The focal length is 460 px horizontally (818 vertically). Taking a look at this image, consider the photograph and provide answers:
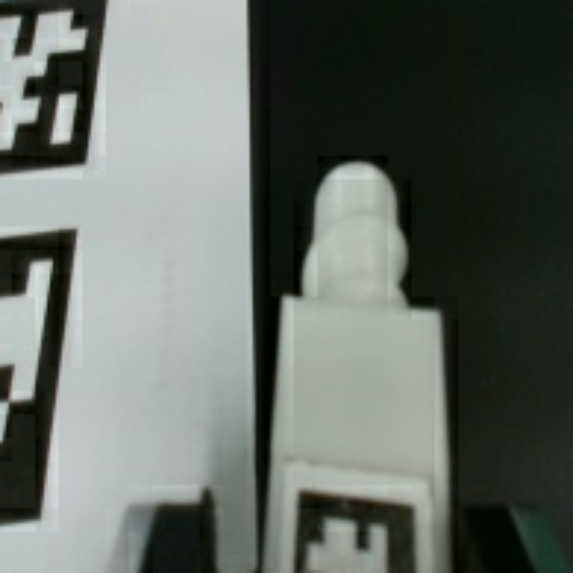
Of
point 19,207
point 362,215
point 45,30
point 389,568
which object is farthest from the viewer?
point 45,30

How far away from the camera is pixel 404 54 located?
15.7cm

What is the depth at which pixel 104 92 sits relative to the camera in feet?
0.510

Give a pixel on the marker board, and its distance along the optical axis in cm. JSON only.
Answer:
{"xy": [83, 233], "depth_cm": 13.7}

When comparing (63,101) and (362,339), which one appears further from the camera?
(63,101)

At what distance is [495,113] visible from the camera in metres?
0.146

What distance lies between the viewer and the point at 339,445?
0.268ft

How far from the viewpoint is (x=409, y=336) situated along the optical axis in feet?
0.286

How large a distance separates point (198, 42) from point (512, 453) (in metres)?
0.121

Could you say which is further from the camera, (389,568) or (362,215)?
(362,215)

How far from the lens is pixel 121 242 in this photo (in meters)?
0.135

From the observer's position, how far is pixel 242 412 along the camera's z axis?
0.117 metres

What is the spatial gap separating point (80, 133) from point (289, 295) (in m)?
0.075

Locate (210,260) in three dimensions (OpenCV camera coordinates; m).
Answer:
(-0.022, -0.004, 0.132)

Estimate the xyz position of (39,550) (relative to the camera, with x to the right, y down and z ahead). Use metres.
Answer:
(-0.056, 0.034, 0.108)

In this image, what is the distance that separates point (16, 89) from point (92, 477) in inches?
3.47

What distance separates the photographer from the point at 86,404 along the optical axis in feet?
0.391

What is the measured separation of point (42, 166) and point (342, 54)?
98 millimetres
